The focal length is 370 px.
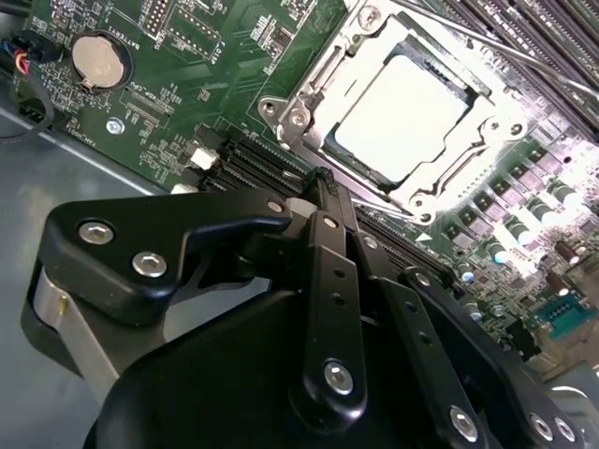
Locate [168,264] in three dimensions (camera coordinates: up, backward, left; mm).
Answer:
(-9, -77, 27)

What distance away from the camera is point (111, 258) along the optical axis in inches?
2.81

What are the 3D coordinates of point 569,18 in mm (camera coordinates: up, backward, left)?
(77, -140, -103)

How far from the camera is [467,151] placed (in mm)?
166

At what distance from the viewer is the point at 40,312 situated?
3.11 inches

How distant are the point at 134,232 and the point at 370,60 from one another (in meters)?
0.112

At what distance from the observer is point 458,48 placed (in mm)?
146

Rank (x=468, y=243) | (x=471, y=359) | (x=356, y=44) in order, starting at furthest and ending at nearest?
(x=468, y=243), (x=356, y=44), (x=471, y=359)

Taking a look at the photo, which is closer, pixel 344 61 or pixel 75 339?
pixel 75 339

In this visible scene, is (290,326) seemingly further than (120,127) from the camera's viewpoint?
No

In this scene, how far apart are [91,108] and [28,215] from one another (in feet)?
0.215

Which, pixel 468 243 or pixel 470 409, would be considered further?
pixel 468 243

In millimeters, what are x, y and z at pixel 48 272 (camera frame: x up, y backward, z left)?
(-10, -73, 50)

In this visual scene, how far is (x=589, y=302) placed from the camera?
0.631 ft

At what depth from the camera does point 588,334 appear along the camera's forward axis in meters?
0.204

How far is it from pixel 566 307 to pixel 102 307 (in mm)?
242

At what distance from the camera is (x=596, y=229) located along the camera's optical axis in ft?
0.630

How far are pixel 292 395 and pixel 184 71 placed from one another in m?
0.138

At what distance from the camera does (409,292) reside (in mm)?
103

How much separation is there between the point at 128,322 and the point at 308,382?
3.7 centimetres

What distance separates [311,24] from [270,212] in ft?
0.270

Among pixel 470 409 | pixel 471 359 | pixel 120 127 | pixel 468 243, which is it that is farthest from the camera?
pixel 468 243

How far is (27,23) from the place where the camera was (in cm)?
14.6
